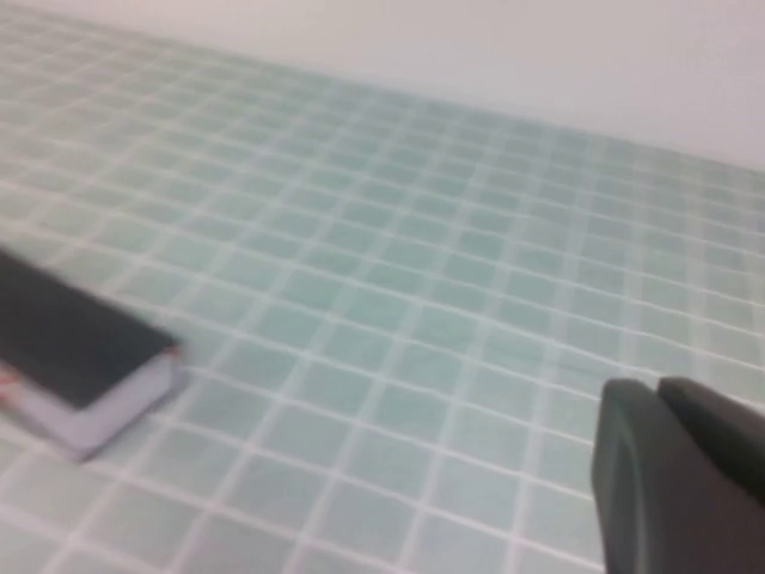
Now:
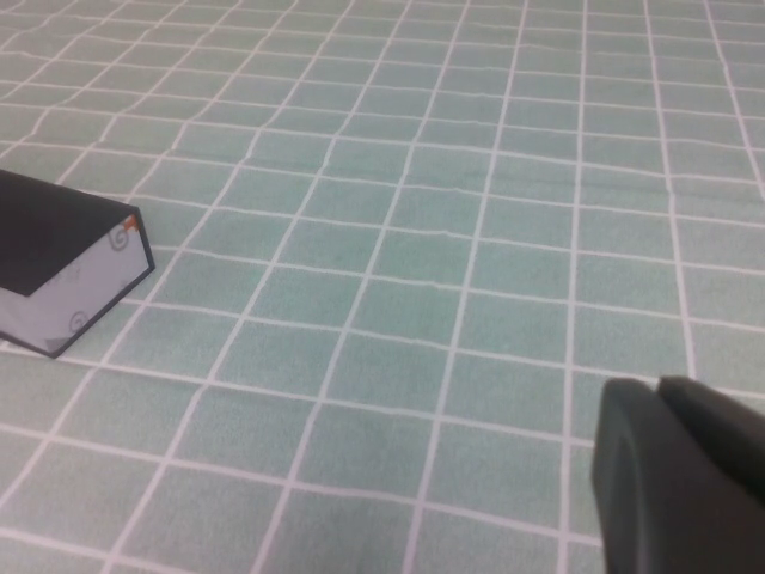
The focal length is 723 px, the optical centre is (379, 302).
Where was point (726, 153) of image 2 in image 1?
[684, 354]
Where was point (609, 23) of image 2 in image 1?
[602, 206]
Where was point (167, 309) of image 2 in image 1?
[187, 430]
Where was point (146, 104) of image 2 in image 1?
[190, 222]
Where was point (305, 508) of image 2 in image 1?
out of view
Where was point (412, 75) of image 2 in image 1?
[426, 231]
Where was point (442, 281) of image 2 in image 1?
[427, 439]
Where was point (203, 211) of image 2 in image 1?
[228, 336]
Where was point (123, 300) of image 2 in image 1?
[149, 415]
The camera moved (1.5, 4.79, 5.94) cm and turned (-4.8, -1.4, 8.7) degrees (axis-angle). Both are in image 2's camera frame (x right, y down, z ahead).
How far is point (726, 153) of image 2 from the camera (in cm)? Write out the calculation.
Match in image 1: (684, 354)
Lens distortion: small
With the camera's turn undone = (684, 354) rotated by (4.8, 1.4, -8.7) degrees = (705, 245)
Parallax in y = 245 - 153 = 92 px
Pixels from centre = 245 - 302 = -57 px
Depth = (focal length · move down - pixels from centre · move ahead) / parallax = (723 · 4.79 - (-57) · 5.94) / 92 = (3463.17 - (-338.58)) / 92 = 3801.75 / 92 = 41.3 cm
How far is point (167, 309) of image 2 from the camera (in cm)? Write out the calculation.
Match in image 1: (187, 430)
Lens distortion: small
With the camera's turn undone = (187, 430) rotated by (4.8, 1.4, -8.7) degrees = (225, 394)
Parallax in y = 394 - 309 = 85 px
Pixels from centre = 394 - 302 = 92 px
Depth = (focal length · move down - pixels from centre · move ahead) / parallax = (723 · 4.79 - 92 · 5.94) / 85 = (3463.17 - 546.48) / 85 = 2916.69 / 85 = 34.3 cm
